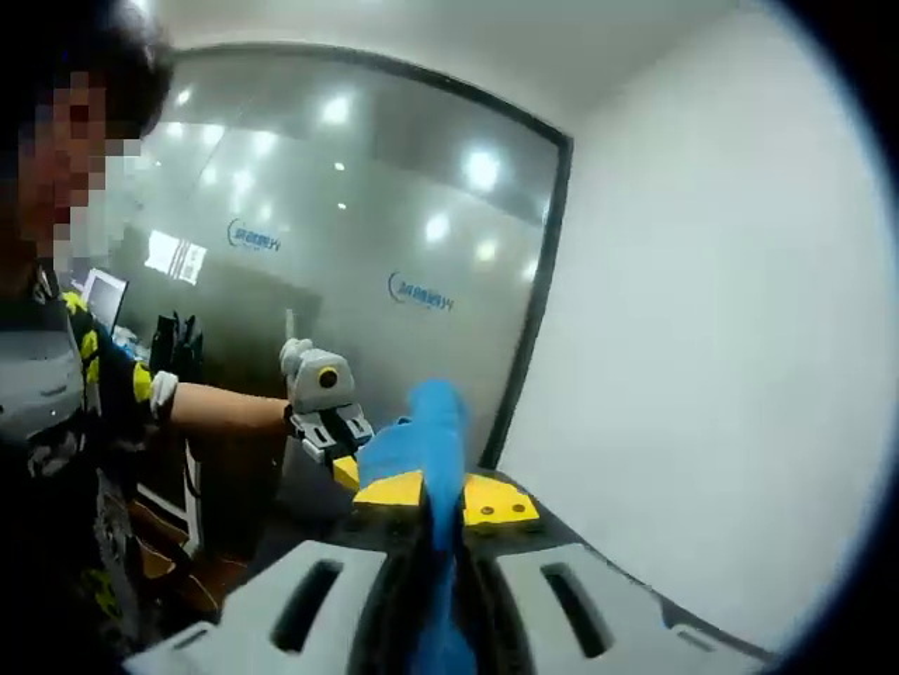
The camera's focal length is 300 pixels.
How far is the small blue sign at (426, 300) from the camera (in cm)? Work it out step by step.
Real span ≈ 23.4 cm
Edges: (388, 283), (448, 311)
Span in pixels = √((448 − 388)² + (311 − 283)²) = 66 px
Depth = focal length × real span ÷ span in pixels = 300 × 23.4 ÷ 66 = 106.4 cm
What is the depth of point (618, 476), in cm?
56.0
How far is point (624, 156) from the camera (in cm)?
79.7
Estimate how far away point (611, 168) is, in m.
0.868
